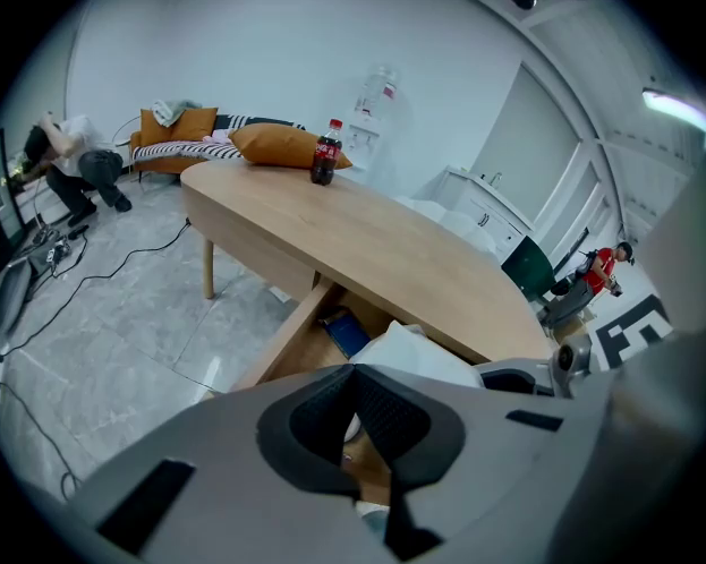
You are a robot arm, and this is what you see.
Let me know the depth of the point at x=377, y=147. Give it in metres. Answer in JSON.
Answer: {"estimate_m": 1.110}
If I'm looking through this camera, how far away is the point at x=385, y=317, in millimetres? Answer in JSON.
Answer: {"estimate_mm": 281}
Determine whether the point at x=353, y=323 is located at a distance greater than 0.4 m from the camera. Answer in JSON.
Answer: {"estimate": false}
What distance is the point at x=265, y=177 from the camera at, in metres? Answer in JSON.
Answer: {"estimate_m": 0.328}
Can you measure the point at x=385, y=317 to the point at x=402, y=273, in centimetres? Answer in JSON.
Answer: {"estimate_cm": 9.8}
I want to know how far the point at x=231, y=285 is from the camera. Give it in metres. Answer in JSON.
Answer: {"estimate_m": 0.602}
